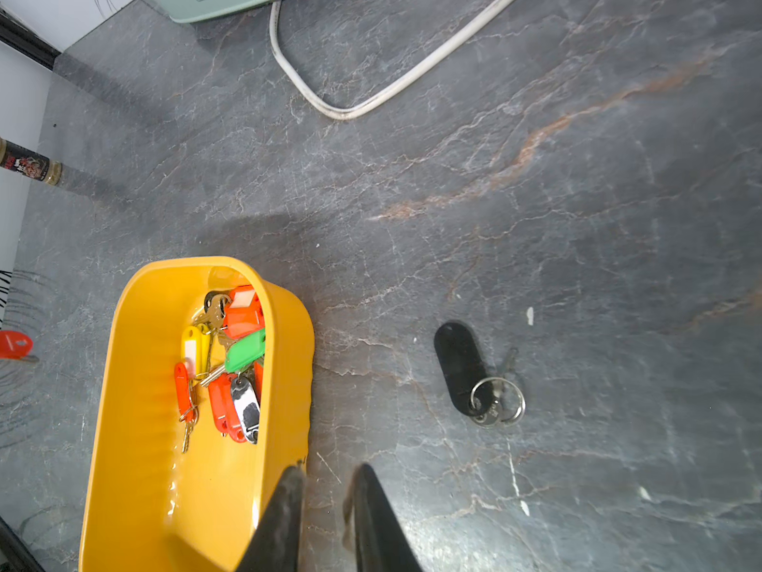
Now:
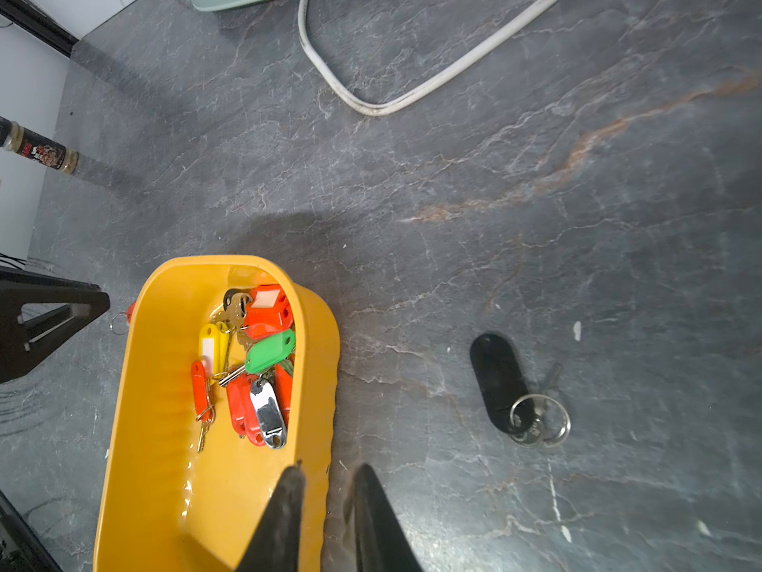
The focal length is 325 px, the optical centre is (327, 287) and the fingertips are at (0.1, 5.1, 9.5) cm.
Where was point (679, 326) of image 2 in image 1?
[619, 307]
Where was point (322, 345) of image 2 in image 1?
[293, 342]
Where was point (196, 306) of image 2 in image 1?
[177, 310]
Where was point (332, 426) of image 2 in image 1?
[309, 419]
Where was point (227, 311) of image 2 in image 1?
[208, 313]
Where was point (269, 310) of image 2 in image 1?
[247, 310]
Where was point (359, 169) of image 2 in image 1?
[329, 171]
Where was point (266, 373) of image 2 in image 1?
[245, 371]
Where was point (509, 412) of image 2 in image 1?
[469, 396]
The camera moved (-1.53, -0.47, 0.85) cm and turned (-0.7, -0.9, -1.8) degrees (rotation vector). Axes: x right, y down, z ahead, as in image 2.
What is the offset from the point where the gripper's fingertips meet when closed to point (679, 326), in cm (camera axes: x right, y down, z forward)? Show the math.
Match in image 1: (619, 307)
Lens distortion: small
Without the rotation = (619, 307) rotated by (0.7, 0.9, 1.8) degrees = (627, 313)
Shift in x = 627 - 679 = -52 px
Pixels from centre = 627 - 327 = 300 px
Depth = (focal length * move right - pixels from centre * move ahead) / shift = (325 * (-1.53) - 300 * 0.85) / (-52) = (-497.25 - 255) / (-52) = -752.25 / (-52) = 14.5 cm
Right of the camera: about 15.8 cm
Down from the camera: about 1.6 cm
From the fingertips = (right, down, depth) - fingertips = (15.8, 1.6, 14.5) - (0.1, 5.1, 9.5) = (15.7, -3.5, 5.0) cm
Between the fingers? no
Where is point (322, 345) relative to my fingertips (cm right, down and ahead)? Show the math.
Match in image 1: (293, 342)
Lens distortion: small
Without the rotation = (293, 342) rotated by (0.7, 0.9, 1.8) degrees = (297, 337)
Shift in x = 297 - 322 = -25 px
Pixels from centre = 297 - 327 = -30 px
Depth = (focal length * move right - pixels from centre * move ahead) / shift = (325 * (-1.53) - (-30) * 0.85) / (-25) = (-497.25 - (-25.5)) / (-25) = -471.75 / (-25) = 18.9 cm
Right of the camera: about -0.3 cm
Down from the camera: about 3.1 cm
From the fingertips = (right, down, depth) - fingertips = (-0.3, 3.1, 18.9) - (0.1, 5.1, 9.5) = (-0.4, -2.0, 9.4) cm
Between the fingers? no
